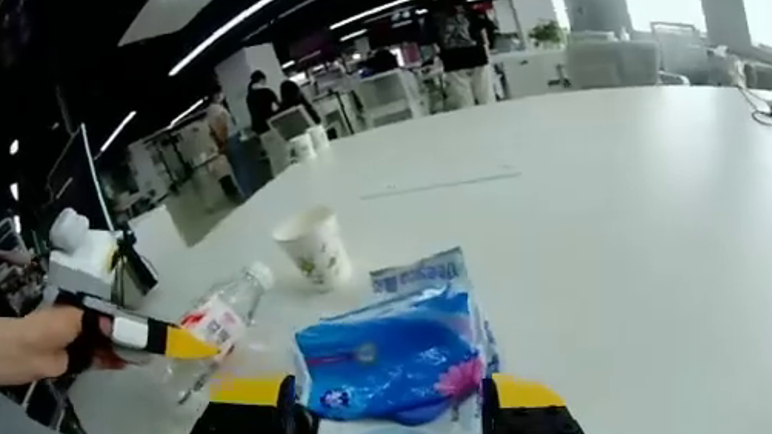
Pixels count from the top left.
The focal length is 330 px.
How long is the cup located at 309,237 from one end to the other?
9.7 cm
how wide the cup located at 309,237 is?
5.7 cm
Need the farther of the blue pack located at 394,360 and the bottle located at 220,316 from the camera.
the bottle
